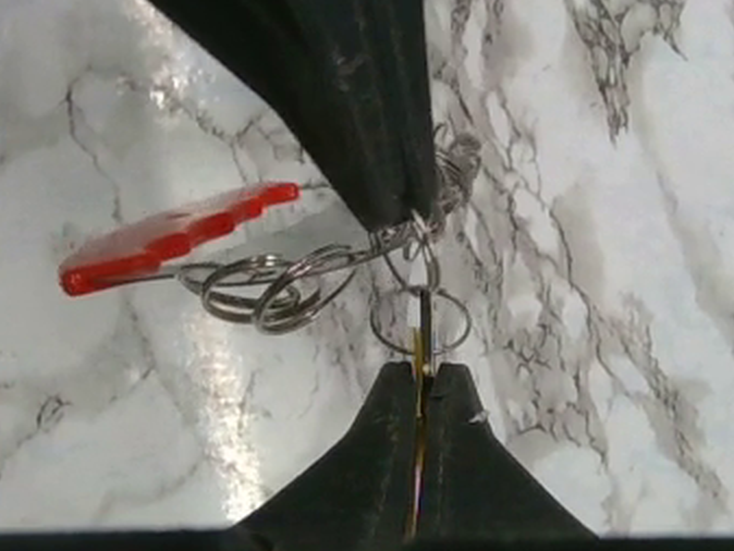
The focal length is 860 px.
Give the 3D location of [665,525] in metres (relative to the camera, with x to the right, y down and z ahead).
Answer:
(0.150, 0.126, 0.416)

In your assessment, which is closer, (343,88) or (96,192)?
(343,88)

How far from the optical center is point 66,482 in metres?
0.33

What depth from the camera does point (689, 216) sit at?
406mm

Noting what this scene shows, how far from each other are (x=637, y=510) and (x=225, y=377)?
214 mm

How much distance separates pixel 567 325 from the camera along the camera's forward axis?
38.9cm

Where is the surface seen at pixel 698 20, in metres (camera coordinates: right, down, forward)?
(0.161, -0.124, 0.399)

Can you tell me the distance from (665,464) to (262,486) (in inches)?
7.89

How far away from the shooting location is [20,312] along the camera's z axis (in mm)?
317

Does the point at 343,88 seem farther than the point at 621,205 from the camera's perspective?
No

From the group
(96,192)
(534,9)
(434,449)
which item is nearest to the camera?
(434,449)

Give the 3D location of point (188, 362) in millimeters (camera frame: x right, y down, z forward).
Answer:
(-67, 33, 337)

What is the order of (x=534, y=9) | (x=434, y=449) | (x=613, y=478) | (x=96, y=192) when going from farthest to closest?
(x=613, y=478) → (x=534, y=9) → (x=96, y=192) → (x=434, y=449)

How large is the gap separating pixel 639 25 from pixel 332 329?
20.2cm

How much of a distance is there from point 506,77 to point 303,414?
0.17 metres

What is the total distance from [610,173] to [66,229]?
0.23 m

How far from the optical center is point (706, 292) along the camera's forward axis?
0.41m

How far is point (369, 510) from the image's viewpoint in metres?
0.09

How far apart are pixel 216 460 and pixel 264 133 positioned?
129mm

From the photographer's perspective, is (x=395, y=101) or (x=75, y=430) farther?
(x=75, y=430)

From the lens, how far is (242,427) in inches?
13.61

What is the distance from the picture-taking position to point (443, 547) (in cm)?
3.4

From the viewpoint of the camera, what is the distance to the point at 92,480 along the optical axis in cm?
33.0
